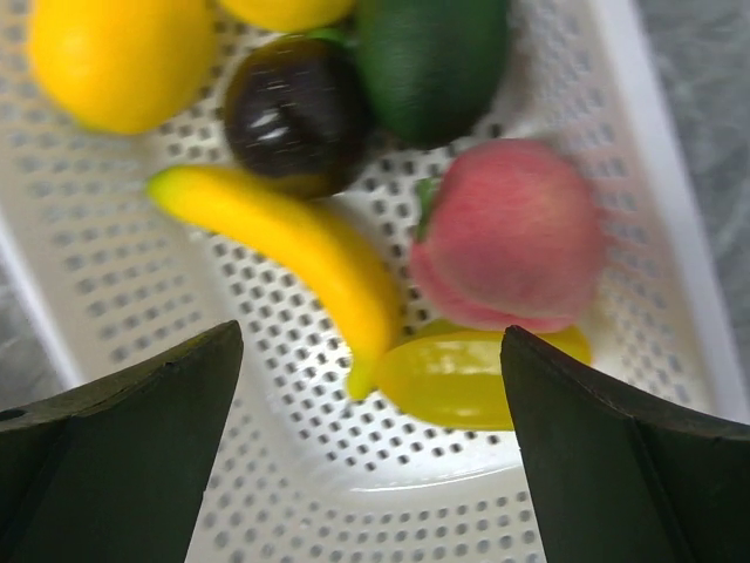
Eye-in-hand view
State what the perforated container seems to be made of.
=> It seems to be made of white plastic.
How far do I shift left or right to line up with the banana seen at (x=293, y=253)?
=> left: 36 mm
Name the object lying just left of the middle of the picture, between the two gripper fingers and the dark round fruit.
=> a yellow banana
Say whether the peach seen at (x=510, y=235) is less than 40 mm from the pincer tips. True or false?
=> false
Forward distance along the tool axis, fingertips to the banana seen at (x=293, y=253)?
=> 62 mm
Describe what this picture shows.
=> A gripper's two dark fingers reach over a white perforated basket holding colourful pieces of fruit or toy produce, including a banana and a pinkish-red peach-like one.
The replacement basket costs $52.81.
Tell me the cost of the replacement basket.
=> $52.81
